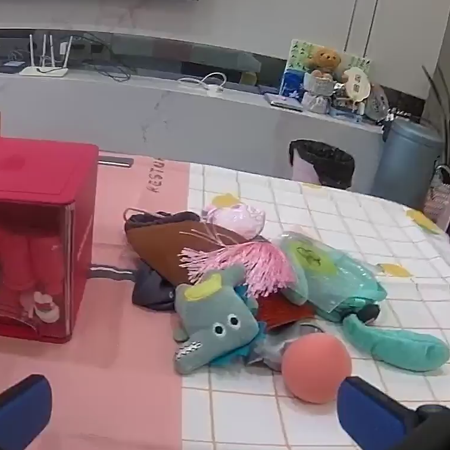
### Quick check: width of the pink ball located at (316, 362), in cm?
The pink ball located at (316, 362): about 5.1 cm.

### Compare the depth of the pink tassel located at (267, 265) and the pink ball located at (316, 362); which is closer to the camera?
The pink ball, it seems.

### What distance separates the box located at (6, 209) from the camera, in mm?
It's roughly 272 mm from the lens.

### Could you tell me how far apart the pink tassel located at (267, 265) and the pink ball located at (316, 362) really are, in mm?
Estimated: 106 mm.

